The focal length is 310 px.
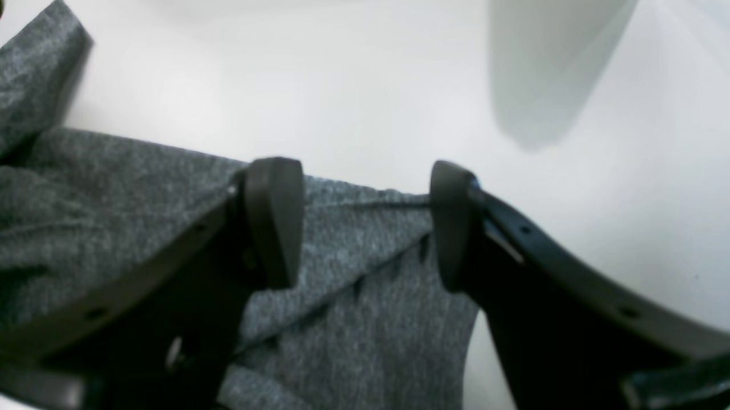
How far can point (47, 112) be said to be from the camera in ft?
0.584

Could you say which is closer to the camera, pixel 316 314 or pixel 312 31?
pixel 316 314

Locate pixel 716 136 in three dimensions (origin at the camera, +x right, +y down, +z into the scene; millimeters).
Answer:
(311, -61, 271)

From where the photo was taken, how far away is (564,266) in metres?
0.063

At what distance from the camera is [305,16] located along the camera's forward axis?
229 mm

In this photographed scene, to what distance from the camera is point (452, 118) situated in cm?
22.9

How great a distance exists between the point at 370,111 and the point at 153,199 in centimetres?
14.3

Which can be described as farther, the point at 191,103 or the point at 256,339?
the point at 191,103

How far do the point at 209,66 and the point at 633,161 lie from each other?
0.327 metres

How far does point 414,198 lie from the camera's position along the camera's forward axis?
7.10 inches

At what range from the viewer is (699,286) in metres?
0.230

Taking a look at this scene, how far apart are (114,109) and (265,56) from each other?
0.099 metres

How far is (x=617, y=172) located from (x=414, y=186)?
0.167 meters

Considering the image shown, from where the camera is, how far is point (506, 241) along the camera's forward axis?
74 mm

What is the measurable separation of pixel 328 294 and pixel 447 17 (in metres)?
0.233

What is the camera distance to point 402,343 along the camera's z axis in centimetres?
17.1

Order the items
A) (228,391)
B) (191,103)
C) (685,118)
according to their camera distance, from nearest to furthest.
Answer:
(228,391)
(191,103)
(685,118)

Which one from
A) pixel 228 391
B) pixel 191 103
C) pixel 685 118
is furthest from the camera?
pixel 685 118

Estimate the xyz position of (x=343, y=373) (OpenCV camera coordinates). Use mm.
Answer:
(-12, 88, 163)

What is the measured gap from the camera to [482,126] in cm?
23.2

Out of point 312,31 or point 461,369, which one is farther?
point 312,31

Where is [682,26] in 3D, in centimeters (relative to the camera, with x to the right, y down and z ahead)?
(31.1, -17.6, 30.0)

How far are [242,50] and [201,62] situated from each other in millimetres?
28
